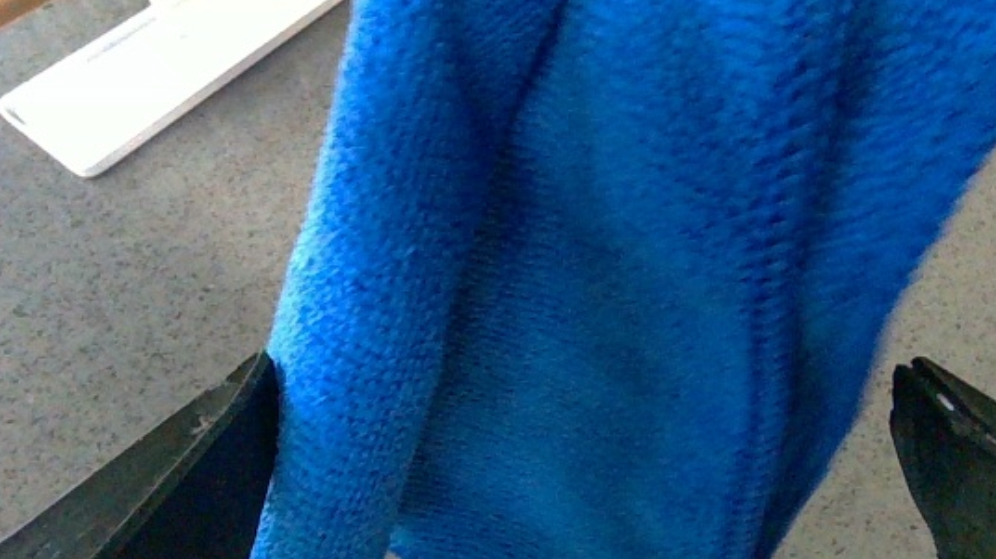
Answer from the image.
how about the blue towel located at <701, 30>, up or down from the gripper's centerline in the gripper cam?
In the picture, up.
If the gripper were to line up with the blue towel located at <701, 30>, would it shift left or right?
right
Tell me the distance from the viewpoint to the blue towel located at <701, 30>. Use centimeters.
The camera is 7.3 centimeters from the blue towel located at <701, 30>.
